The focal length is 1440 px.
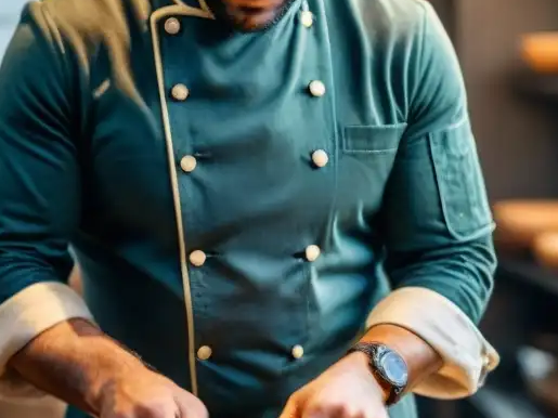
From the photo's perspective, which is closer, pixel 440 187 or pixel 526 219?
pixel 440 187

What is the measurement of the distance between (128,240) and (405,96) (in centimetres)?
39

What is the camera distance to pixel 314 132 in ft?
5.79

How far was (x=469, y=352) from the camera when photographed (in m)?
1.71

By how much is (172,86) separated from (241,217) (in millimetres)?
179

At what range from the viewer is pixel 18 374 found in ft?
5.50

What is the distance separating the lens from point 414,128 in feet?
5.88

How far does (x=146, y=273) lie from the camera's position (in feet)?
5.88

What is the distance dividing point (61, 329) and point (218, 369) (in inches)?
10.2

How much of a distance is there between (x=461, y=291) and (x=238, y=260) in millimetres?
272

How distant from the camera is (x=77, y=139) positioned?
1.75 meters

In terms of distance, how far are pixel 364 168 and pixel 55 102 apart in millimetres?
387

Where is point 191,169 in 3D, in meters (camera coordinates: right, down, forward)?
(-0.11, -0.05, 1.72)

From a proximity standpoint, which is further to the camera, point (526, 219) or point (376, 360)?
point (526, 219)

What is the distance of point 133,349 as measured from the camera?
1.86m

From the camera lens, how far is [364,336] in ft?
5.50

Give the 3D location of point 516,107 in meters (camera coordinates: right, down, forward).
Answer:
(0.69, -0.29, 4.13)

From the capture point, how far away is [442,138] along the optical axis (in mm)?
1785

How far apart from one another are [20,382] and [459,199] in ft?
1.89

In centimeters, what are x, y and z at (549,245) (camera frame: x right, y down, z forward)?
(64, 9, 337)
